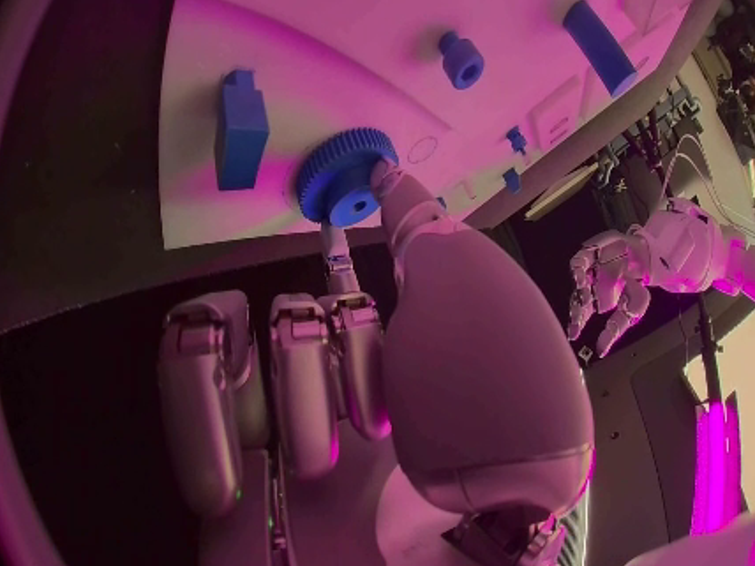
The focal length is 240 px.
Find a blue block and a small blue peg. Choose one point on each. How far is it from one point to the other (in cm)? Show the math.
Blue block: at (240, 133), depth: about 5.3 cm
Small blue peg: at (461, 59), depth: about 6.7 cm
Difference in the image plane: about 6.9 cm
Depth difference = 6.7 - 5.3 = 1.4 cm
Distance = sqrt(difference in the image plane^2 + depth difference^2) = sqrt(6.9^2 + 1.4^2) = 7.0 cm
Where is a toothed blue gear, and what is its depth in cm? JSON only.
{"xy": [344, 177], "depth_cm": 11.5}
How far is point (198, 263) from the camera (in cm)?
12.9
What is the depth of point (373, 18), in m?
0.05
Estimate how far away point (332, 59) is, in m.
0.07
